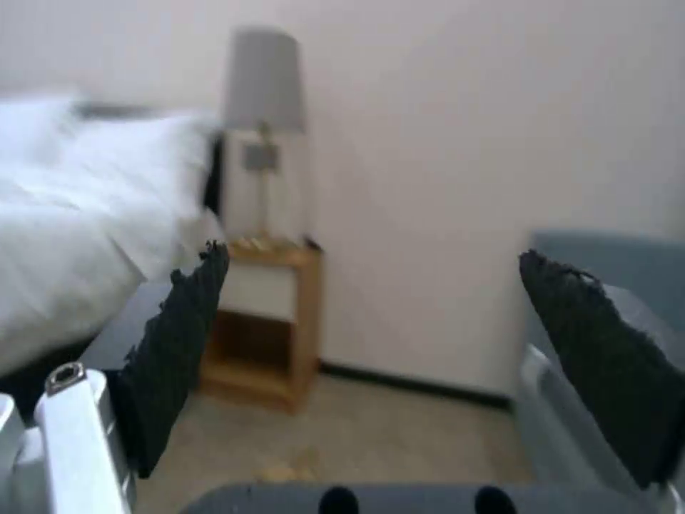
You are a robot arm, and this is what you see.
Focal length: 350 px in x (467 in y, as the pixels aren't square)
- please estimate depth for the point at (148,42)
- Around 162.0 cm.
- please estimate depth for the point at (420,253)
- Around 143.9 cm.
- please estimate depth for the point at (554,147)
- Around 129.3 cm.
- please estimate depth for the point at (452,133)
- Around 137.4 cm.
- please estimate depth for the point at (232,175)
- Around 158.9 cm.
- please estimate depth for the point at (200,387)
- Around 133.0 cm.
